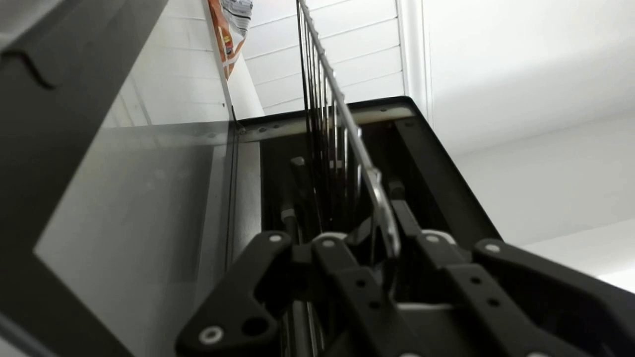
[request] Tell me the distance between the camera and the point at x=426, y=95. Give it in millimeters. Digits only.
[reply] 1183
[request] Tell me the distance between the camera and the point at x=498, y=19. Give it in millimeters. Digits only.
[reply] 1052
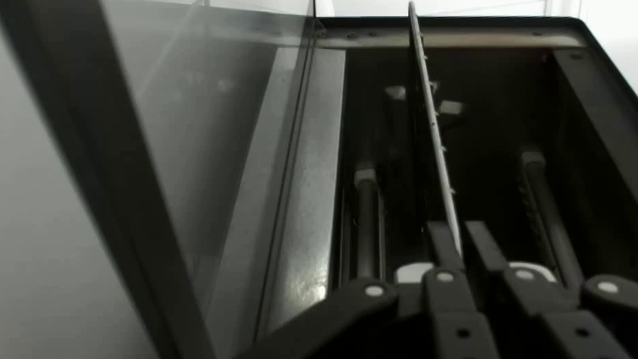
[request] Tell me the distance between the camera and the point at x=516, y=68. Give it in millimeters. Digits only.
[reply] 324
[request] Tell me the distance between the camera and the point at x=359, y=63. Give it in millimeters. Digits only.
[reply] 312
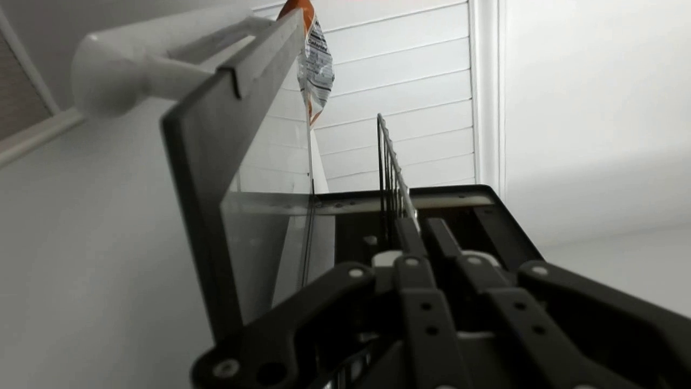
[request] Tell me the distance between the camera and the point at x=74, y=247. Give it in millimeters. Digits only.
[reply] 120
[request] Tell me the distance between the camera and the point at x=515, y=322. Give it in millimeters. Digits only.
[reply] 90
